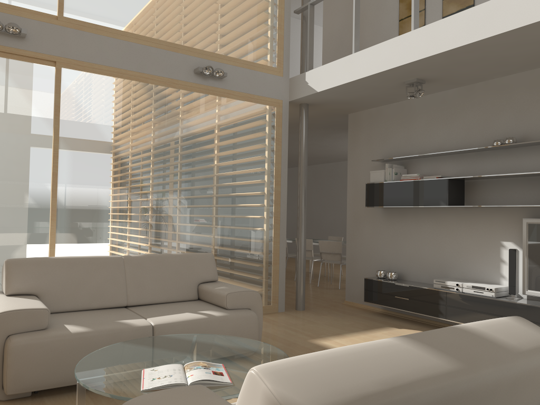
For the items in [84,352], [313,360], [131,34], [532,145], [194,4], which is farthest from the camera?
[194,4]

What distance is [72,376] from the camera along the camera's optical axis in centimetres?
305

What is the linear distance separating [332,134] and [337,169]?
165 inches

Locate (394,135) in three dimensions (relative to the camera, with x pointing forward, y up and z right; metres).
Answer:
(5.99, 0.86, 1.60)

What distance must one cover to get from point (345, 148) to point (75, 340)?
309 inches

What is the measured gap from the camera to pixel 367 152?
6366 millimetres

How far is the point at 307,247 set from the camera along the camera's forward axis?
8.66 metres

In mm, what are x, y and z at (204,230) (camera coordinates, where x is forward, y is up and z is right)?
(5345, -322, -744)

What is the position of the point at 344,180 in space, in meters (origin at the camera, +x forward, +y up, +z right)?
(12.20, 0.58, 1.95)

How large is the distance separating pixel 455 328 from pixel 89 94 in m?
4.20

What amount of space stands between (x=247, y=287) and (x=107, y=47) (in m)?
3.08

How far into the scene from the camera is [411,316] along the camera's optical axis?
18.6 feet

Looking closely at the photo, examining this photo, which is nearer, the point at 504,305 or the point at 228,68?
the point at 504,305

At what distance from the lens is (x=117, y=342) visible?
321 cm

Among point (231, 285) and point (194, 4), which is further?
point (194, 4)

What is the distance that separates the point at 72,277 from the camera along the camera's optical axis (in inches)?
146

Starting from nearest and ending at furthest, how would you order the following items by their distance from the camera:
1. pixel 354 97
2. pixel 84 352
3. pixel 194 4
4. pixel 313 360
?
pixel 313 360
pixel 84 352
pixel 194 4
pixel 354 97

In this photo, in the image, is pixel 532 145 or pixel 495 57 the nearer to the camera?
pixel 495 57

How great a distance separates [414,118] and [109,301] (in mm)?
4071

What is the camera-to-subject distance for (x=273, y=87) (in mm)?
5907

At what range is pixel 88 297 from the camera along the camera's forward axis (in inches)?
147

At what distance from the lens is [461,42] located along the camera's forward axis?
4.00 meters

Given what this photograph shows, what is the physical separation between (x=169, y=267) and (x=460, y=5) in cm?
427
